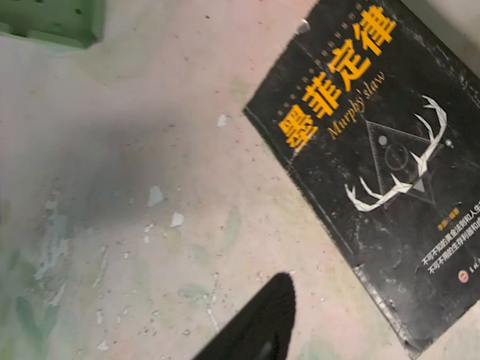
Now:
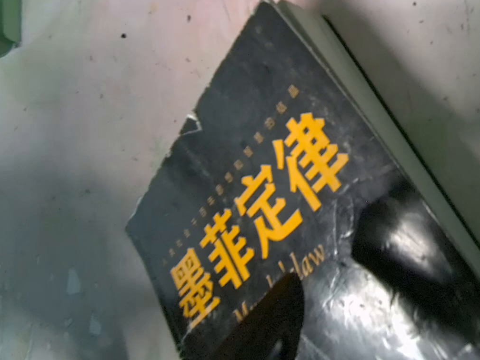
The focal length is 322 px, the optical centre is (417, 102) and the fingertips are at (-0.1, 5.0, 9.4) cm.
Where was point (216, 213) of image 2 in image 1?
[314, 76]
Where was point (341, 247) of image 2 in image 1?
[392, 70]
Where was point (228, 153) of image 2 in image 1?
[324, 39]
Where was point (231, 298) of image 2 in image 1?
[326, 122]
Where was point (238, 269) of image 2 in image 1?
[330, 104]
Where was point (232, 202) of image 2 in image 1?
[326, 66]
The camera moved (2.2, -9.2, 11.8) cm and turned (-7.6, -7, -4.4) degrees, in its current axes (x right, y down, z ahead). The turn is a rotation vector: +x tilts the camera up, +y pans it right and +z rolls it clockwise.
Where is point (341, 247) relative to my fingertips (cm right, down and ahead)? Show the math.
In image 1: (392, 70)
Lens distortion: small
Corrected for the turn = (392, 70) rotated by (7.6, 7, 4.4) degrees = (436, 26)
Disparity in y = 26 - 247 = -221 px
Pixels from centre = 26 - 102 = -76 px
Depth = (focal length * move down - pixels from centre * move ahead) / disparity = (322 * (-9.2) - (-76) * 11.8) / (-221) = (-2962.4 - (-896.8)) / (-221) = -2065.6 / (-221) = 9.3 cm
Right of the camera: about -2.2 cm
Down from the camera: about 3.9 cm
Offset = (right, down, depth) - fingertips = (-2.2, 3.9, 9.3) - (-0.1, 5.0, 9.4) = (-2.1, -1.1, -0.1) cm
Would the fingertips close on that exact spot? maybe
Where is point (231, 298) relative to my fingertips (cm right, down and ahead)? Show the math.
In image 1: (326, 122)
Lens distortion: small
Corrected for the turn = (326, 122) rotated by (7.6, 7, 4.4) degrees = (368, 74)
Disparity in y = 74 - 298 = -224 px
Pixels from centre = 74 - 102 = -28 px
Depth = (focal length * move down - pixels from centre * move ahead) / disparity = (322 * (-9.2) - (-28) * 11.8) / (-224) = (-2962.4 - (-330.4)) / (-224) = -2632 / (-224) = 11.8 cm
Right of the camera: about -6.9 cm
Down from the camera: about 6.8 cm
Offset = (right, down, depth) - fingertips = (-6.9, 6.8, 11.8) - (-0.1, 5.0, 9.4) = (-6.8, 1.8, 2.4) cm
Would the fingertips close on that exact spot? no
